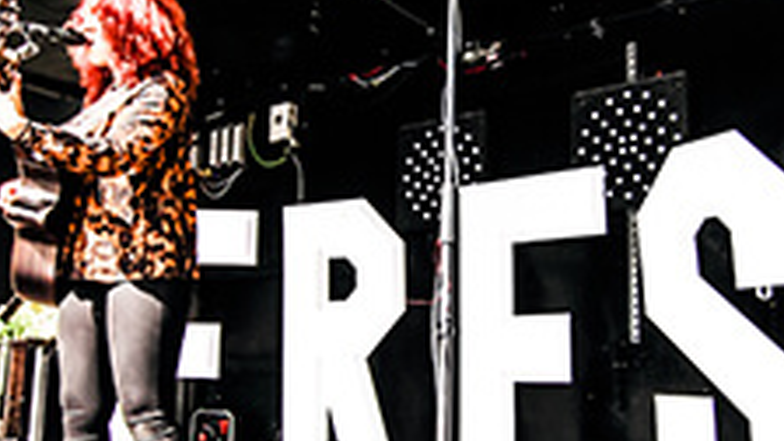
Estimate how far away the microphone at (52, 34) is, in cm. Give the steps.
Opposite edges: (24, 32), (87, 40)
Real size parallel to the image plane: about 16.7 cm
Size in pixels = sqrt((87 - 24)^2 + (40 - 32)^2) = 64 px
Focal length: about 790 px
Depth = focal length * real size / size in pixels = 790 * 16.7 / 64 = 206.1 cm
